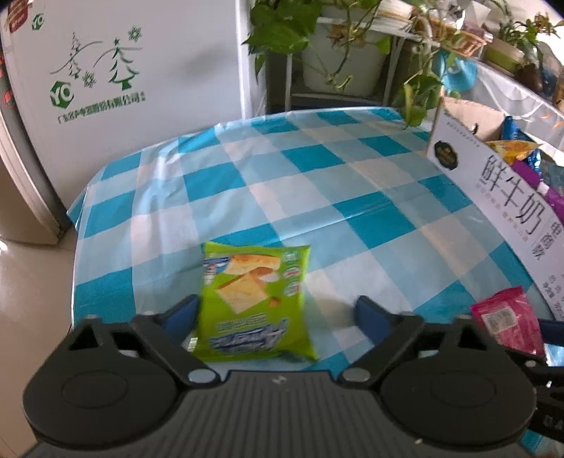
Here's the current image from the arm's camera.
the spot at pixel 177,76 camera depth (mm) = 301
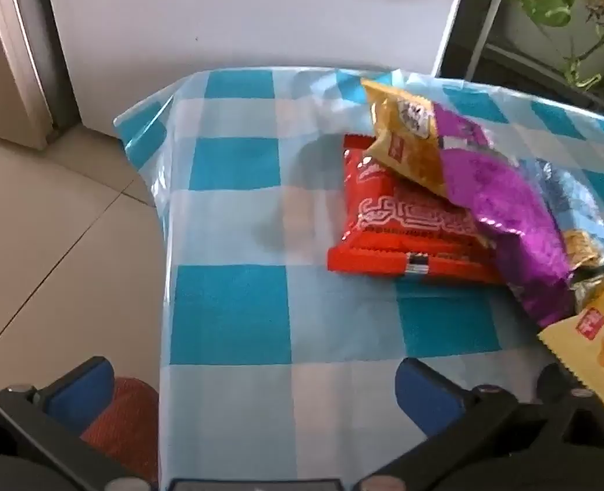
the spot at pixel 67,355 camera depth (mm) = 463
